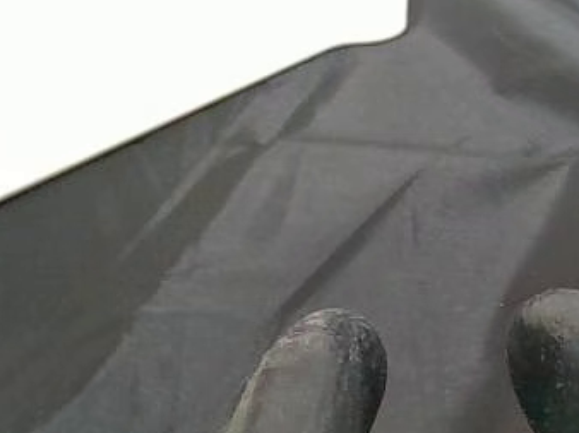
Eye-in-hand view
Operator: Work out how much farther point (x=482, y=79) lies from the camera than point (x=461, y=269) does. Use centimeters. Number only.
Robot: 10.2
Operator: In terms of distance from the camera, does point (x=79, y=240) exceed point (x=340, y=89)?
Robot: No
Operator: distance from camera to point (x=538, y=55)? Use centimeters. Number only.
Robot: 31.8
